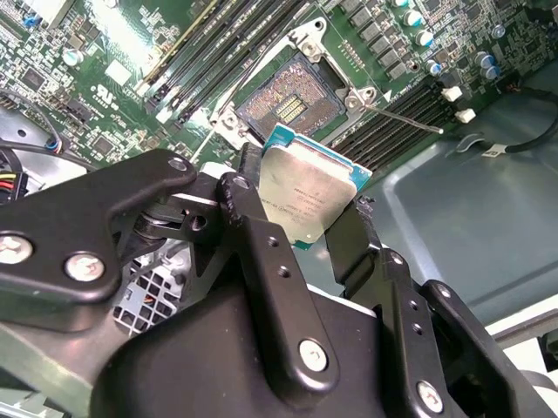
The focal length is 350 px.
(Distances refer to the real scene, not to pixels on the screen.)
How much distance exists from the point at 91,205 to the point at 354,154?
0.21 meters

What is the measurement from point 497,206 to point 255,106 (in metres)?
0.16

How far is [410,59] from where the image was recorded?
222mm

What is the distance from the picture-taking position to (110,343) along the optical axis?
61 mm

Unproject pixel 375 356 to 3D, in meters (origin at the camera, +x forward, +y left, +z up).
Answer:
(0.078, -0.022, -0.034)

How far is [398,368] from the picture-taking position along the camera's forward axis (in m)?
0.07

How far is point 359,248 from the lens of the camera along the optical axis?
0.13 meters

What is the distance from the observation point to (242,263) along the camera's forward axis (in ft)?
0.27

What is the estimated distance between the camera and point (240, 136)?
9.59 inches

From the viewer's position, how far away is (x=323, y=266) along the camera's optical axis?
0.26 meters

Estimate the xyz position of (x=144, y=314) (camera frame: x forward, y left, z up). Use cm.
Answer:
(30.1, 11.7, -9.4)

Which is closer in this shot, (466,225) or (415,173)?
(466,225)

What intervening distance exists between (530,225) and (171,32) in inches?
9.09

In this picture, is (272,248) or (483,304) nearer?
(272,248)

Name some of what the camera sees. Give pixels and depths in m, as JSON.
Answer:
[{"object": "thin metal lever", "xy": [416, 123], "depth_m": 0.243}, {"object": "cpu", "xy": [309, 187], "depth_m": 0.143}]

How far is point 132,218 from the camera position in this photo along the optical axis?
8.8cm

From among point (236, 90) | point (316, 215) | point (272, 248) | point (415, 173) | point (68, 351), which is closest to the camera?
point (68, 351)

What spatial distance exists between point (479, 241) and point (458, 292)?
3.3 cm
